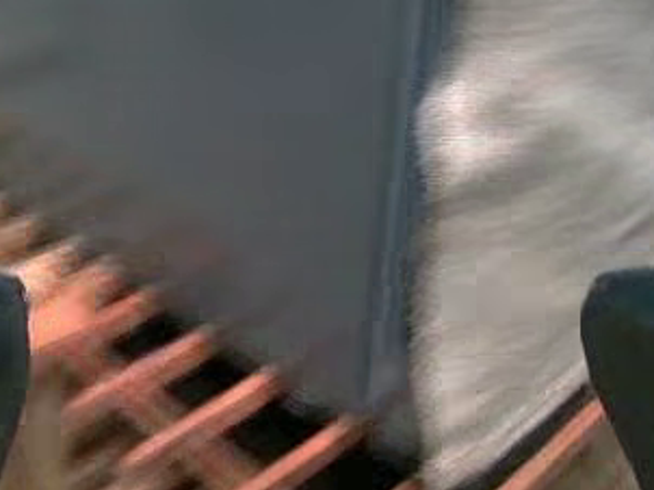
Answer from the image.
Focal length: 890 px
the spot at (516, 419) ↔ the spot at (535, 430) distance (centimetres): 2.8
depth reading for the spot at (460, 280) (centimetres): 31.3
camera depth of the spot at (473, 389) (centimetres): 34.9
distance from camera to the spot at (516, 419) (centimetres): 38.1
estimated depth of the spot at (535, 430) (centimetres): 40.3
